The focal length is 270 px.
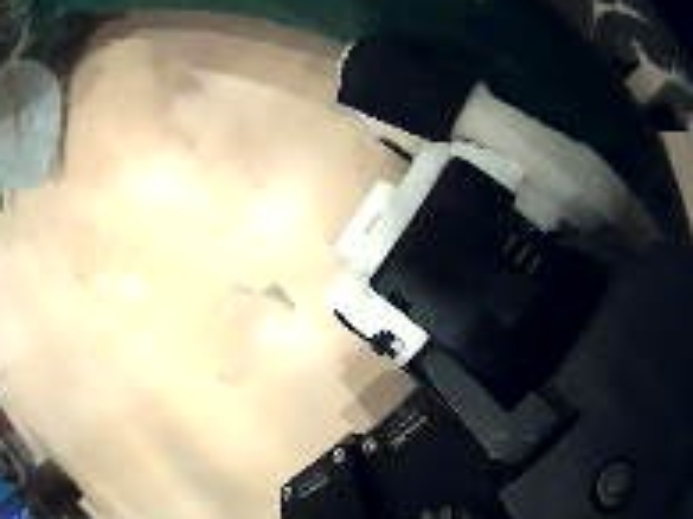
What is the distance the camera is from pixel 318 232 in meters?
0.085

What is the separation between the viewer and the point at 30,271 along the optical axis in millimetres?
105

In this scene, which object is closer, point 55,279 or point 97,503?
point 55,279

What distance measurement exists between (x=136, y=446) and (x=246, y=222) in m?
0.199

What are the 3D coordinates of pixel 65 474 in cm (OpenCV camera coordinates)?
(-50.9, 42.1, 21.3)

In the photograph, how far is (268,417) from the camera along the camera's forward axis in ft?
0.340

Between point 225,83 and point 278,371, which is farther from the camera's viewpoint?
point 278,371

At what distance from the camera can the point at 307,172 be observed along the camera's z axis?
0.082 meters

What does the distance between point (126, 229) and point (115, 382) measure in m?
0.107

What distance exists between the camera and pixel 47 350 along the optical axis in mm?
121

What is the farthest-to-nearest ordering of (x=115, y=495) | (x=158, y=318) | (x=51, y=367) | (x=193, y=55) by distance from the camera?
1. (x=115, y=495)
2. (x=51, y=367)
3. (x=158, y=318)
4. (x=193, y=55)

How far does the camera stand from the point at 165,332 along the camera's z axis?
0.328 feet

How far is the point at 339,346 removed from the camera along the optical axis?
93 millimetres

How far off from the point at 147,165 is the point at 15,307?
237mm

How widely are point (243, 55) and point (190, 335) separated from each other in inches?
4.42

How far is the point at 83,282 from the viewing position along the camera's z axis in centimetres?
10.0

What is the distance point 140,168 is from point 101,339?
4.23 inches

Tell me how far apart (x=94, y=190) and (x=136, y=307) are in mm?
63

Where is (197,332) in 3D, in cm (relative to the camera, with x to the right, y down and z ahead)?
(-6.2, 3.1, 9.8)

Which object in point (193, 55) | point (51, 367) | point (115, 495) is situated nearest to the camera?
point (193, 55)

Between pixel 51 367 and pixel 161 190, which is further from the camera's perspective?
pixel 51 367

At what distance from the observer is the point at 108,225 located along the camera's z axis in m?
0.091

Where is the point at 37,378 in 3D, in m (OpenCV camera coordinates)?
(-0.322, 0.123, 0.139)
